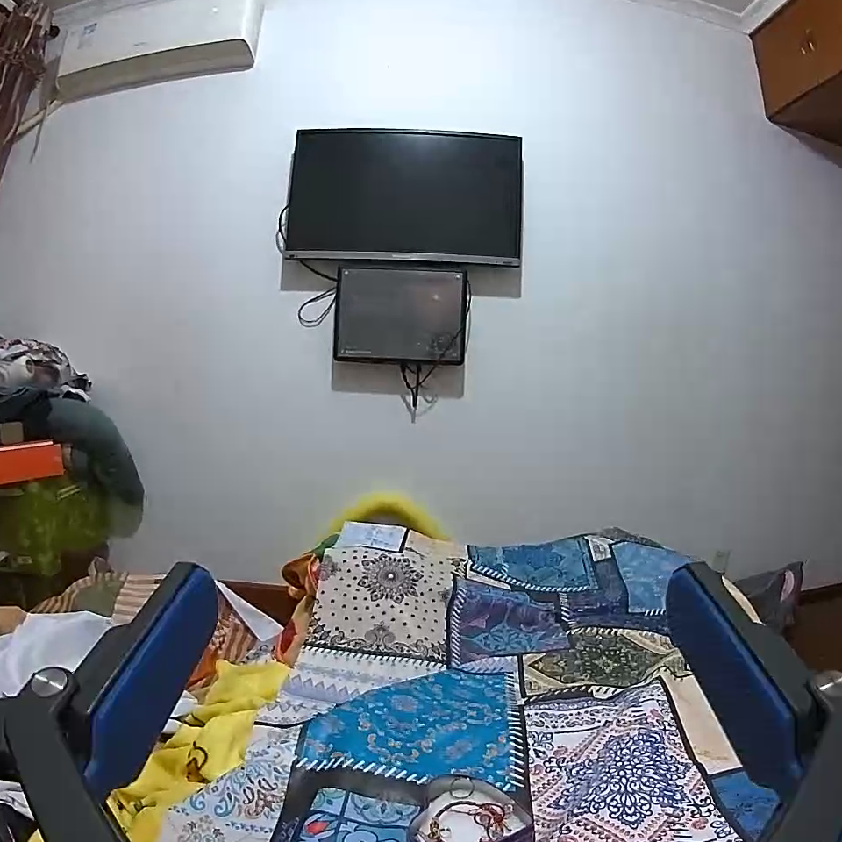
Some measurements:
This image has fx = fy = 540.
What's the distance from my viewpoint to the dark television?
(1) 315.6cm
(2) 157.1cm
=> 2
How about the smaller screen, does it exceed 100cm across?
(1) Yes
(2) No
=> 2
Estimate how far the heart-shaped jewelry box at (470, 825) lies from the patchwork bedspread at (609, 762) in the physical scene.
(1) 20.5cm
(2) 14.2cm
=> 2
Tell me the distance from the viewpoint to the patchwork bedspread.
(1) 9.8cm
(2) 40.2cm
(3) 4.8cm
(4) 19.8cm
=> 2
